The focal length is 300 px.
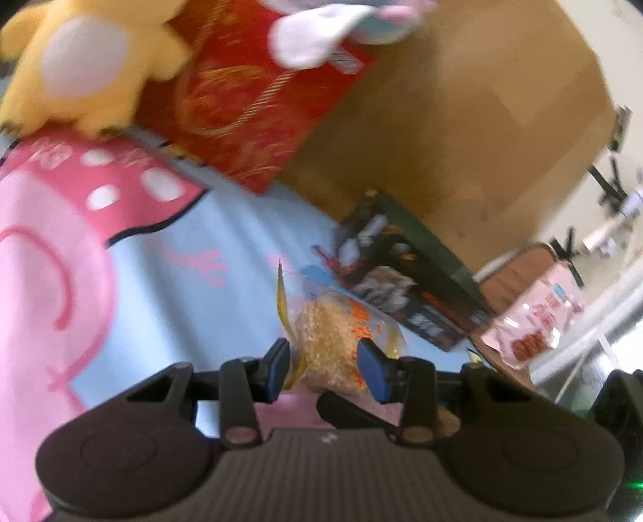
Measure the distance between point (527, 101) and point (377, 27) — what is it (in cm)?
26.2

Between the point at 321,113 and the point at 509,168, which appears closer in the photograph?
the point at 321,113

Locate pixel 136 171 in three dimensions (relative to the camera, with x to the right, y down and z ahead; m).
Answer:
(-0.150, -0.081, 0.187)

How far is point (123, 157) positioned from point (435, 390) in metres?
0.256

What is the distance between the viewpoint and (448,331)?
0.337m

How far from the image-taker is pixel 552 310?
449mm

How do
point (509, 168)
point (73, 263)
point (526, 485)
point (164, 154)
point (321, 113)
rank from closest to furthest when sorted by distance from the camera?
point (526, 485) → point (73, 263) → point (164, 154) → point (321, 113) → point (509, 168)

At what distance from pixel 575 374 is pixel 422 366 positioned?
84.6 centimetres

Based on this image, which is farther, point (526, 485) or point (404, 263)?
point (404, 263)

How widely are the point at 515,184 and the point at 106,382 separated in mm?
524

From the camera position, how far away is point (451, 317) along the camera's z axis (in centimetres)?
32.2

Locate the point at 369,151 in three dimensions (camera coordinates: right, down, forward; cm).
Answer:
(5.5, -16.8, 38.0)

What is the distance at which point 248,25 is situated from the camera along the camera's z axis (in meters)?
0.182

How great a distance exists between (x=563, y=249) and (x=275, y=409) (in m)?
0.631

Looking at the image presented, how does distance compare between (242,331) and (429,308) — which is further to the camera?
(429,308)

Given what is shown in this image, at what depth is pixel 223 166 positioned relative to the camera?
0.277 meters

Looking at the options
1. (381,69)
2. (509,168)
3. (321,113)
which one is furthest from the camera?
(509,168)

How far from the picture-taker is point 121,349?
11.3 cm

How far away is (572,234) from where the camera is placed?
46.0 centimetres

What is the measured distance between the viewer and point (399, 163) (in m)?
0.391

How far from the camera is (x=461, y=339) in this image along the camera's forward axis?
1.148ft

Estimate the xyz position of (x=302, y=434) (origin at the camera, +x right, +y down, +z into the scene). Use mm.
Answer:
(-6, 36, 61)

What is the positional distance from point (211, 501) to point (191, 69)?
0.977 ft
